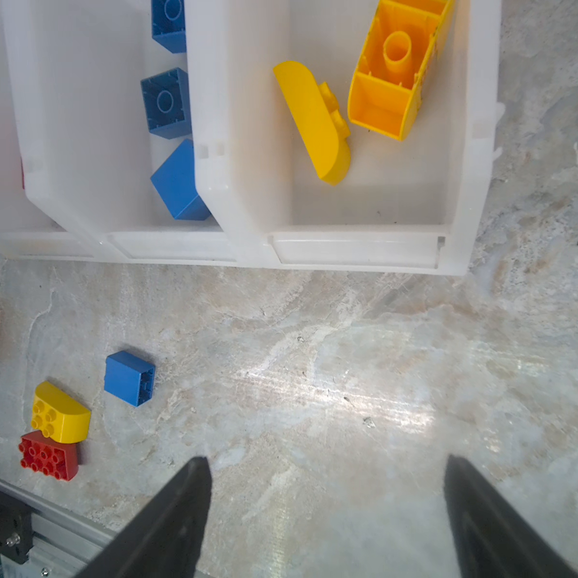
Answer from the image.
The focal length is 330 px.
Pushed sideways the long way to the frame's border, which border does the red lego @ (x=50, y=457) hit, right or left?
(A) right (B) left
A
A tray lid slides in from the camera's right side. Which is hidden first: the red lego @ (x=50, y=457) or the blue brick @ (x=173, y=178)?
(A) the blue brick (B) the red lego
A
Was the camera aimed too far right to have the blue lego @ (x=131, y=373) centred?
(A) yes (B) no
A
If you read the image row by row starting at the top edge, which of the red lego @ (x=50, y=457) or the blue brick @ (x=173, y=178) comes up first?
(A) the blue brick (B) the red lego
A
